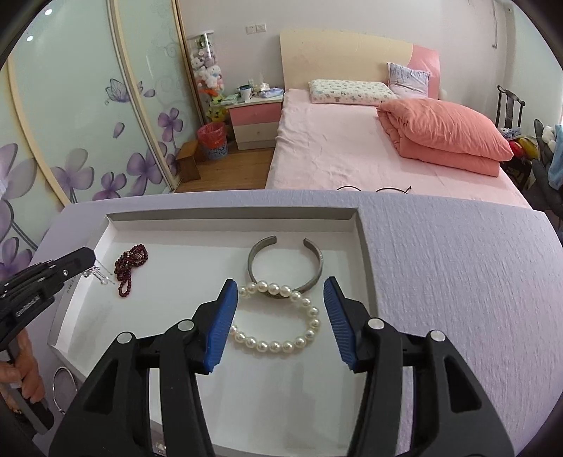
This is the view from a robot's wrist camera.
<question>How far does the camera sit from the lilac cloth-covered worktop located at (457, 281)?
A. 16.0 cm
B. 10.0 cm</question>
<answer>A</answer>
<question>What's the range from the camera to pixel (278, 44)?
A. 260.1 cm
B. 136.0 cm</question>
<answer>B</answer>
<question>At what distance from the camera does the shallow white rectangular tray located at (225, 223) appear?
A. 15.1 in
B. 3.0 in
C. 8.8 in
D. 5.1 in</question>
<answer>C</answer>
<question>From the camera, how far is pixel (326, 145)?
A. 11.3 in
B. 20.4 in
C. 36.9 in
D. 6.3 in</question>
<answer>C</answer>
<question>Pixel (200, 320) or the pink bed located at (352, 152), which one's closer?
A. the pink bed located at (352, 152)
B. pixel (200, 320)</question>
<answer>B</answer>
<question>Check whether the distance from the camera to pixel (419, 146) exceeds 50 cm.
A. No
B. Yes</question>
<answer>B</answer>
